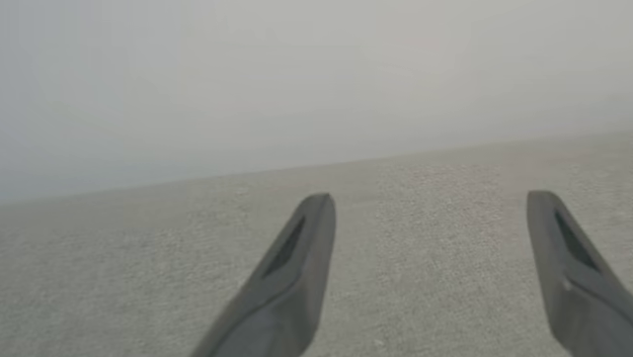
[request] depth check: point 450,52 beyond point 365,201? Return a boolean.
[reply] True
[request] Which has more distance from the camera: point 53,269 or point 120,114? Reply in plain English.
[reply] I think point 120,114.
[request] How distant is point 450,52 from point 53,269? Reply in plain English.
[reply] Roughly 40.0 centimetres in a straight line.
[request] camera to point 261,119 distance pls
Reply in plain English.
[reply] About 52.0 centimetres.
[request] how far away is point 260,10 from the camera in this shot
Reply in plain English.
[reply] Estimated at 46.4 centimetres.
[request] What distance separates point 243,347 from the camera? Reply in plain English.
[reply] It's roughly 7.6 centimetres from the lens.
